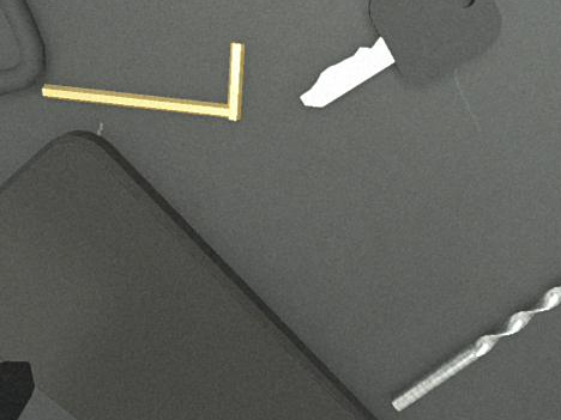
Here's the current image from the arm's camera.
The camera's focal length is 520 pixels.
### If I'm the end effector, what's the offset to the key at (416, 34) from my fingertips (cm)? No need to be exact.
right by 2 / up by 5 / forward by 5

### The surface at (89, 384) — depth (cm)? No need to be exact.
15

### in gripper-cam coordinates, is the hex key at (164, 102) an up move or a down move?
up

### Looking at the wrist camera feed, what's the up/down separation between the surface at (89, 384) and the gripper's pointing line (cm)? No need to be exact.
down by 4

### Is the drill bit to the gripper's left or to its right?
right

